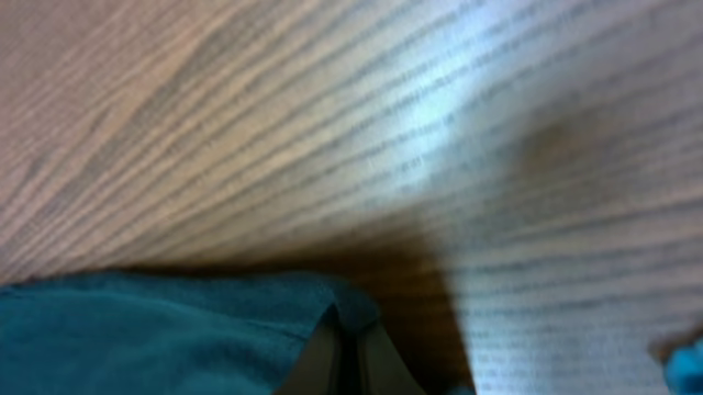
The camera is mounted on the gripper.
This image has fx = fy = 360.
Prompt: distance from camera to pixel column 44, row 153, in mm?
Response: Depth: 216 mm.

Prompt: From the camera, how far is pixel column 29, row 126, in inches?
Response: Looks like 8.5 in.

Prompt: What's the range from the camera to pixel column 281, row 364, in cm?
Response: That's 18.5 cm.

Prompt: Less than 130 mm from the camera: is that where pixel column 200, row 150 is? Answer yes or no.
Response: No.

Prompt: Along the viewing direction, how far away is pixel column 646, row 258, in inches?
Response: I'd say 4.5 in.

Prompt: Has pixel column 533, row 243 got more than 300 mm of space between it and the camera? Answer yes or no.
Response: No.

